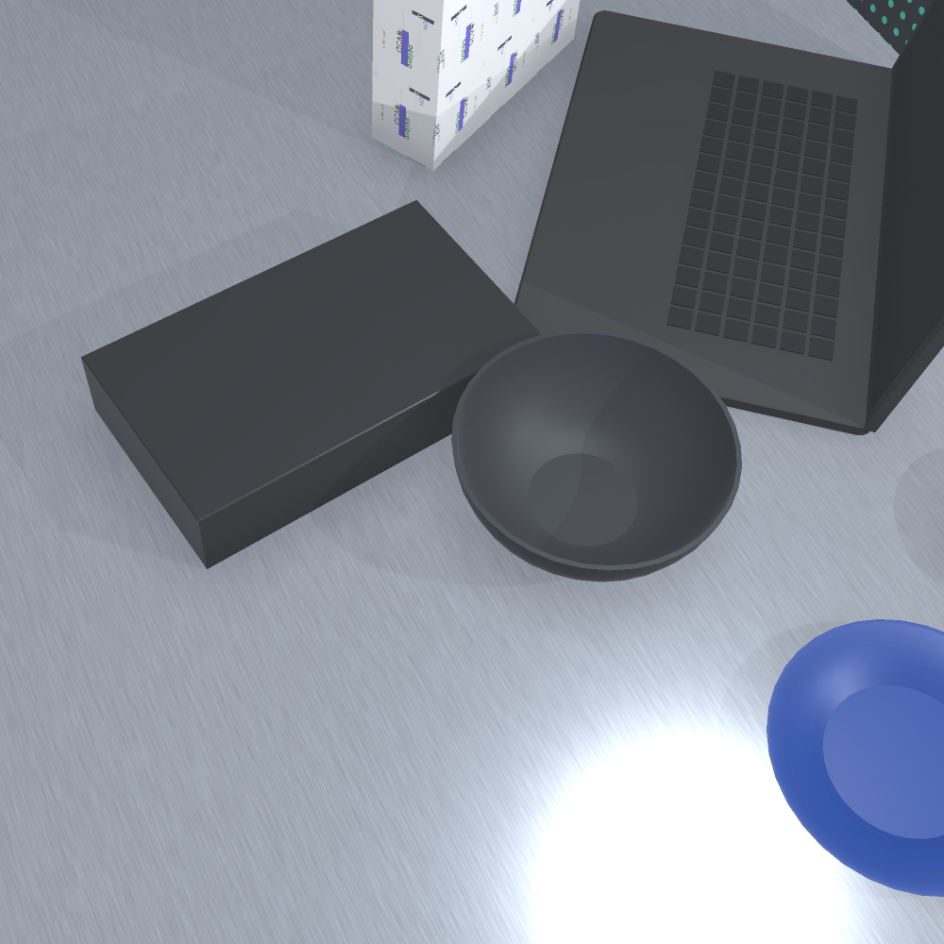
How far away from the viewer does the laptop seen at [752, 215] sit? 96.2cm
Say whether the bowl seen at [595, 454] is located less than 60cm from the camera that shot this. no
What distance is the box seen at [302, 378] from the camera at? 80.4cm
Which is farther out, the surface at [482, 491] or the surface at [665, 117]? the surface at [665, 117]
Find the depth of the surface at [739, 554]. 82.0cm
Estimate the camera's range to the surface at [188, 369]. 80.1cm
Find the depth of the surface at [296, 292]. 84.0cm
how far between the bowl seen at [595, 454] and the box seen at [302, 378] 18.8cm
